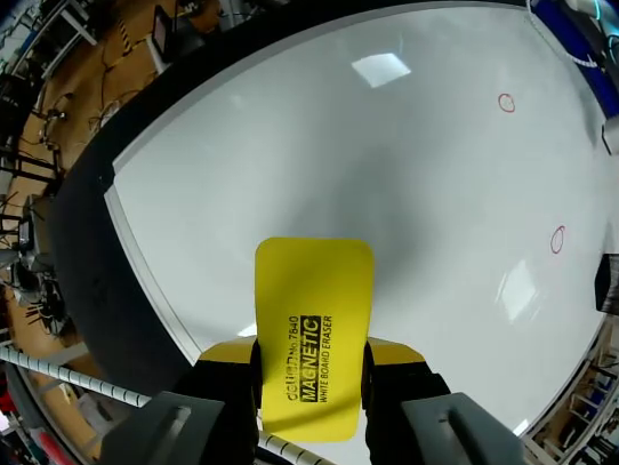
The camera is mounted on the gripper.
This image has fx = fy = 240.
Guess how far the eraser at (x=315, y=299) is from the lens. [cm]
8.7 centimetres.

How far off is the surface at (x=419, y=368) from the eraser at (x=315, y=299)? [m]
Somewhere around 0.047 metres.

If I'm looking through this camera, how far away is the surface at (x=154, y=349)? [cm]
It's roughly 15.9 centimetres from the lens.

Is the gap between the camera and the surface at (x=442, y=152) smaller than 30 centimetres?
yes

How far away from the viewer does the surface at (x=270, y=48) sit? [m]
Looks like 0.168 metres.

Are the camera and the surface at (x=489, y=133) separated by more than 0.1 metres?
yes

